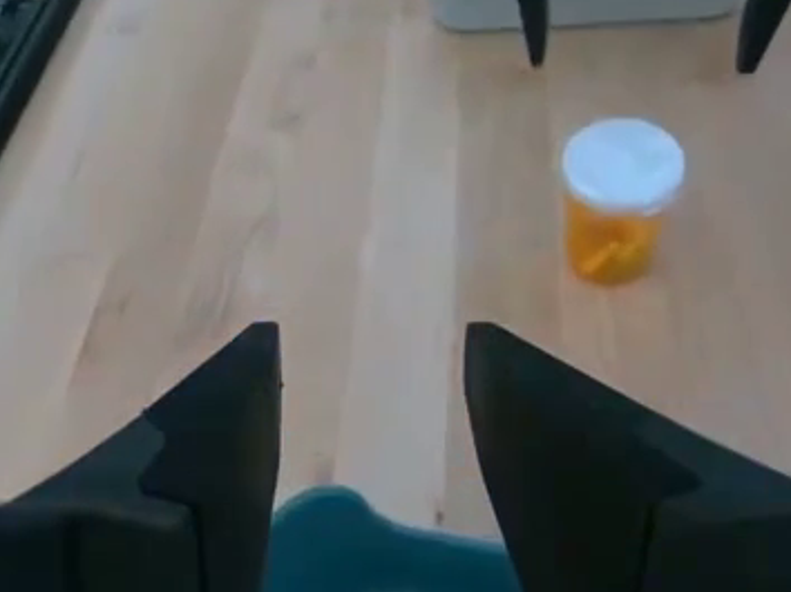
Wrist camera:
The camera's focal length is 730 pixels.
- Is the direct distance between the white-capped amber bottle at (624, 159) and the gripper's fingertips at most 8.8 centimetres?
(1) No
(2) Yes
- (1)
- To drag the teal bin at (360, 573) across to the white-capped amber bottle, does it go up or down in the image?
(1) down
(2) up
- (2)
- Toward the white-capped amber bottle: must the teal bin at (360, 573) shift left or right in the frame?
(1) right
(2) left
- (1)
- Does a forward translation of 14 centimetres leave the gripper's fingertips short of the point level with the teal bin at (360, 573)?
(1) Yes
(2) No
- (2)
